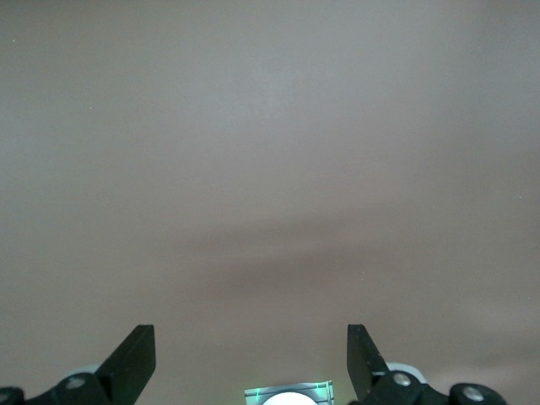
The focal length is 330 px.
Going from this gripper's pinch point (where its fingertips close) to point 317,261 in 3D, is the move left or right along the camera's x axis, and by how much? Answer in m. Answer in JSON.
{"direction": "right", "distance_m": 0.101}

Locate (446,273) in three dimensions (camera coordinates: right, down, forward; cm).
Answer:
(35.9, 13.9, 66.9)

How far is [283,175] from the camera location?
630 millimetres

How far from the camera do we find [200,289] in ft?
2.21

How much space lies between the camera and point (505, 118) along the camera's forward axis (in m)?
0.61

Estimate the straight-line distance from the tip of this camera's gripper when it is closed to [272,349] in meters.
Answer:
0.59

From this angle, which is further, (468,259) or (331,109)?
(468,259)

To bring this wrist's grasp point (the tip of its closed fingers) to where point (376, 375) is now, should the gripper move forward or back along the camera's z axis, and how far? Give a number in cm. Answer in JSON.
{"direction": "back", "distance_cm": 5.2}

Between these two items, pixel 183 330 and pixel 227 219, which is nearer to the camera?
pixel 227 219

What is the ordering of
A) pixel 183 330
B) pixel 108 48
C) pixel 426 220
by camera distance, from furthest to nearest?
pixel 183 330, pixel 426 220, pixel 108 48

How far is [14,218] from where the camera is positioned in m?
0.65

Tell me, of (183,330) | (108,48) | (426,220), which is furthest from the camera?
(183,330)

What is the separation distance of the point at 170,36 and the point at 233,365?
0.67 m

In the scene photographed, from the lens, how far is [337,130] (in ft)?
2.02

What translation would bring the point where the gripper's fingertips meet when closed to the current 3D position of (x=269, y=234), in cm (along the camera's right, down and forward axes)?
(0.4, -0.5, 48.8)

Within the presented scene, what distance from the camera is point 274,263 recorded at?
26.15 inches

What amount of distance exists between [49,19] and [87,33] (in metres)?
0.07

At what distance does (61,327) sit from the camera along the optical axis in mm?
691

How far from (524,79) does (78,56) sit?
2.675 ft

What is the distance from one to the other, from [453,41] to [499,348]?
2.089 feet

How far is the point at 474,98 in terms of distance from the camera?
603mm

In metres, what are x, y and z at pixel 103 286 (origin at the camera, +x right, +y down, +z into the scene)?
(-0.351, 0.166, 0.673)

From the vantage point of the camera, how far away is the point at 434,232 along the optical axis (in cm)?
65.2

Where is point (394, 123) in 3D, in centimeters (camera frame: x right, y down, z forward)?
(22.9, -15.5, 61.2)

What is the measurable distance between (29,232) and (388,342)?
0.78m

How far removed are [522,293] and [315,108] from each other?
1.896 ft

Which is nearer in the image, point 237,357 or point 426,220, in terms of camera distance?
point 426,220
